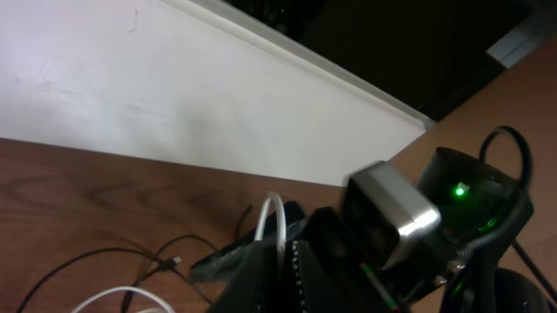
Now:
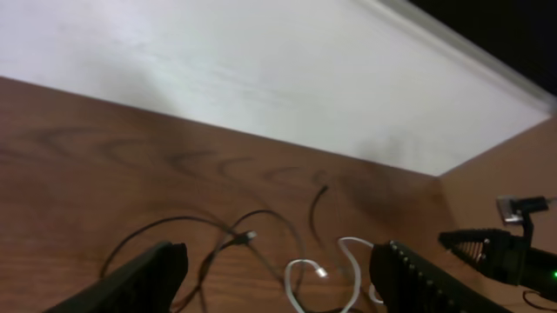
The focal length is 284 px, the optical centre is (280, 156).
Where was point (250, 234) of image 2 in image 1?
[175, 259]
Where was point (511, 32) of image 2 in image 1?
[384, 67]
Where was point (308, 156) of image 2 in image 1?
[232, 179]
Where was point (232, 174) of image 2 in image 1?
[155, 203]
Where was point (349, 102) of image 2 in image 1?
[262, 128]
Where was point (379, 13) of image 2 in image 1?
[275, 54]
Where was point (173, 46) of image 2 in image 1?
[85, 84]
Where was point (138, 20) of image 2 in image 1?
[45, 60]
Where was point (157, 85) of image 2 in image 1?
[68, 121]
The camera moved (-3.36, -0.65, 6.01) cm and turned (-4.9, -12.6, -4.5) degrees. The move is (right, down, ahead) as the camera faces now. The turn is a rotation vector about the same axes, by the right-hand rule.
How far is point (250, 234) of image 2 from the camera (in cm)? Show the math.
Same point in image 1: (175, 259)
Lens distortion: small
Without the rotation = (175, 259) rotated by (4.9, 12.6, 4.5) degrees = (237, 222)
Disparity in x = 237 - 250 = -13 px
Pixels from centre = 237 - 280 = -43 px
Depth = (focal length * move right - pixels from centre * move ahead) / disparity = (284 * (-3.36) - (-43) * 6.01) / (-13) = (-954.24 - (-258.43)) / (-13) = -695.81 / (-13) = 53.5 cm
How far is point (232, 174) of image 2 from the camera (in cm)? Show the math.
Same point in image 1: (155, 203)
Lens distortion: small
Without the rotation = (155, 203) rotated by (4.9, 12.6, 4.5) degrees = (223, 169)
Disparity in x = 223 - 232 = -9 px, too small to triangulate
Depth: about 58.1 cm
